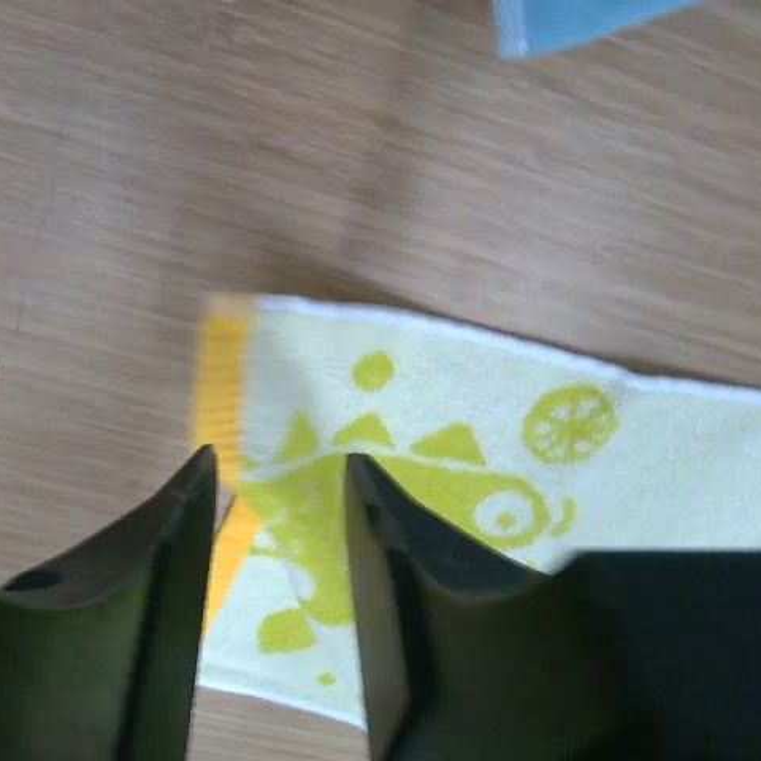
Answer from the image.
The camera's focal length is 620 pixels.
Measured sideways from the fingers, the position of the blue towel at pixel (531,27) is 55 mm to the right.
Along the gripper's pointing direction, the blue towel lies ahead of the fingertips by 64 mm.
